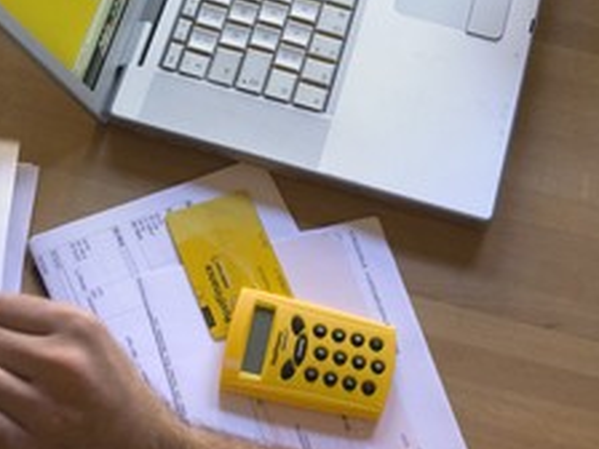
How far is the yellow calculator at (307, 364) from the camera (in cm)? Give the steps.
Edges: (224, 337), (393, 374)
Actual size ≈ 11.7 cm
Apparent size = √((393 - 224)² + (374 - 337)²) = 173 px
Focal length ≈ 1250 px
Distance from the camera = focal length · actual size / apparent size = 1250 · 11.7 / 173 = 84.5 cm
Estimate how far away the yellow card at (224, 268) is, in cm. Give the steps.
Edges: (168, 212), (223, 341)
Actual size ≈ 10.0 cm
Apparent size = √((223 - 168)² + (341 - 212)²) = 140 px
Distance from the camera = focal length · actual size / apparent size = 1250 · 10.0 / 140 = 89.3 cm
